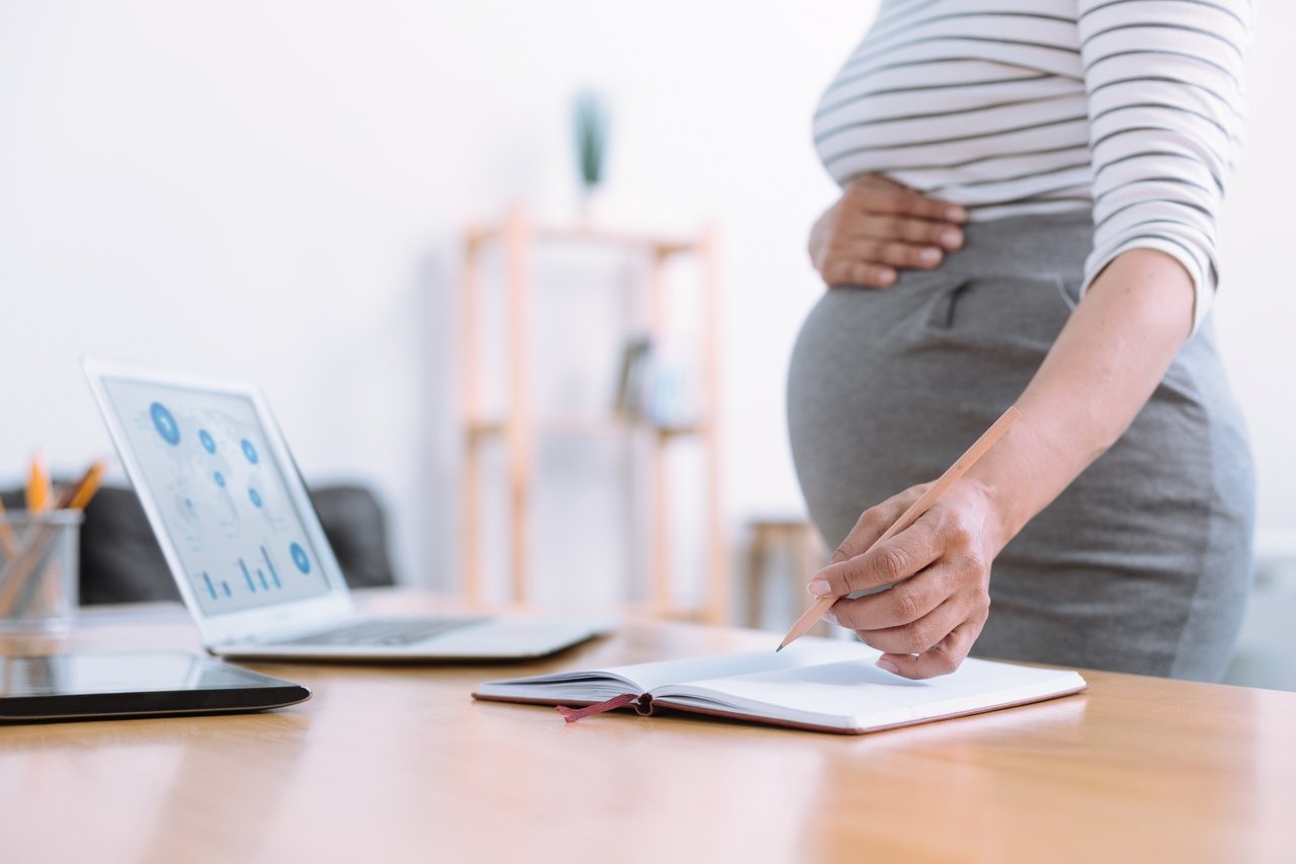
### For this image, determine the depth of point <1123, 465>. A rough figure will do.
Approximately 1.13 meters.

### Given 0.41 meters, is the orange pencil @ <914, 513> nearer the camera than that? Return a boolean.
False

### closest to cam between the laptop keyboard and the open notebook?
The open notebook.

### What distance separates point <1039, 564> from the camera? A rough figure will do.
Approximately 1.15 meters.

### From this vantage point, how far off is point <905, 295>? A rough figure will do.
Approximately 1.20 meters.

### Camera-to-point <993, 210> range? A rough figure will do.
Approximately 1.20 meters.

